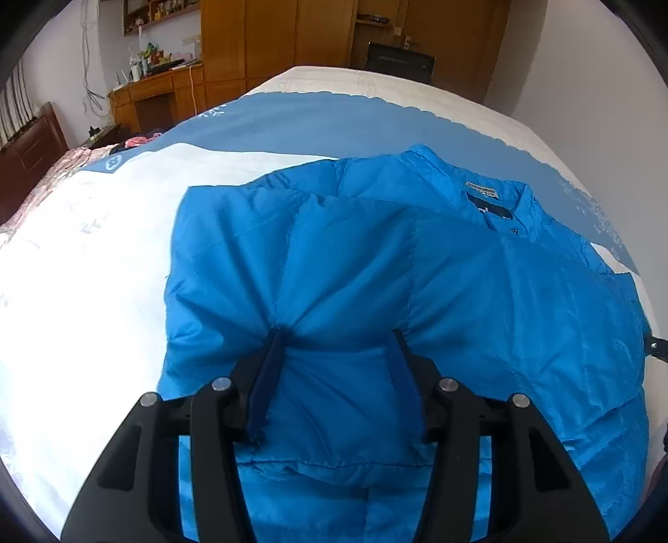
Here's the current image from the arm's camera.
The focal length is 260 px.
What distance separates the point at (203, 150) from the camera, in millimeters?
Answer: 251 mm
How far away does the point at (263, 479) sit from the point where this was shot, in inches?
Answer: 3.0 in
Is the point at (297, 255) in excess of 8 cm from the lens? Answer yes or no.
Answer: yes
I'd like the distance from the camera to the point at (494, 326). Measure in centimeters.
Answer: 12.4 cm
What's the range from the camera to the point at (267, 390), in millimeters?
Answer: 82 mm
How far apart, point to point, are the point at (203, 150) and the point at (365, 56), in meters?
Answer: 1.725 m
